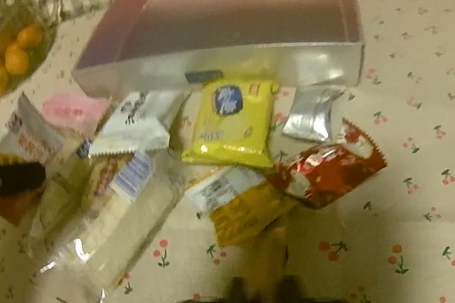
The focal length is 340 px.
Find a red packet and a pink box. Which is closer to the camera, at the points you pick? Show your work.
Red packet: at (323, 172), depth ≈ 20.3 cm
Pink box: at (277, 13), depth ≈ 31.8 cm
Depths: 20.3 < 31.8
Answer: red packet
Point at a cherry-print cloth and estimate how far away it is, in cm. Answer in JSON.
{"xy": [447, 232], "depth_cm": 20.2}
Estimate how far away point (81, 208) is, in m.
0.242
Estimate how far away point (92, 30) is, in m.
0.372
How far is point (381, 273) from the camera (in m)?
0.199
